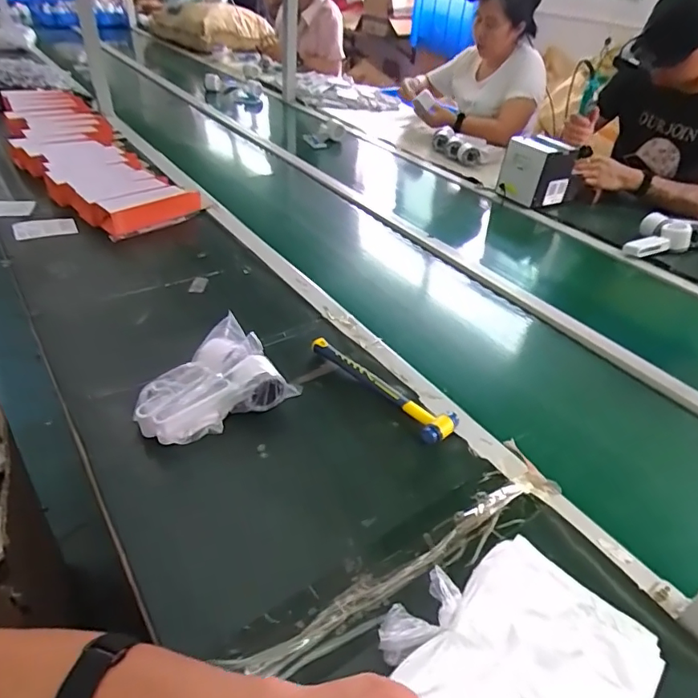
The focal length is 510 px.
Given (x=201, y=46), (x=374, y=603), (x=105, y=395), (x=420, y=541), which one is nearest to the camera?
(x=374, y=603)

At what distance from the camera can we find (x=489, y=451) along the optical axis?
64.2 cm

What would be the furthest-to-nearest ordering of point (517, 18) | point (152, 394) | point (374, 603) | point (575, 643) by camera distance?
point (517, 18) > point (152, 394) > point (374, 603) > point (575, 643)

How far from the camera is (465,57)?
1.806 meters

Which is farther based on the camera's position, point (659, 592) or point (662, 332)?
point (662, 332)

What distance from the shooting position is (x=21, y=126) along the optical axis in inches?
54.28

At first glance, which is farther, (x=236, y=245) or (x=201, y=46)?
(x=201, y=46)

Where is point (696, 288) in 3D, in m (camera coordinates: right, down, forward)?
(0.715, -0.124, 1.042)

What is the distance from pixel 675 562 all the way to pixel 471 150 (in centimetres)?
129.2

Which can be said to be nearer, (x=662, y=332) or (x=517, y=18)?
(x=517, y=18)

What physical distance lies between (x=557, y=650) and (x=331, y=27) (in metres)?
2.611

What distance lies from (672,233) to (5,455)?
55.81 inches

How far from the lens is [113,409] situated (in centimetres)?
64.4

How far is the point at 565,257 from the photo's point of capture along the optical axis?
1.804m

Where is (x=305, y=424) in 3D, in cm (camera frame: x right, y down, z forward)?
(-5.8, 9.9, 67.2)

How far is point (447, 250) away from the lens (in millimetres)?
1099

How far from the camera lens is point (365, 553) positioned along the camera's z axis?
52.6 cm

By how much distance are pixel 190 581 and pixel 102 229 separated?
2.635 ft

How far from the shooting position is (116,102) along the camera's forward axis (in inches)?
83.25

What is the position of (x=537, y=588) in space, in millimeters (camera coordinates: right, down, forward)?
(162, 206, 435)

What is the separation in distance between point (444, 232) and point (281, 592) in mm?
1404

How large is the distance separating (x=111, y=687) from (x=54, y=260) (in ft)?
2.758

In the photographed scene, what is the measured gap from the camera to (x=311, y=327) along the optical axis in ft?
2.654
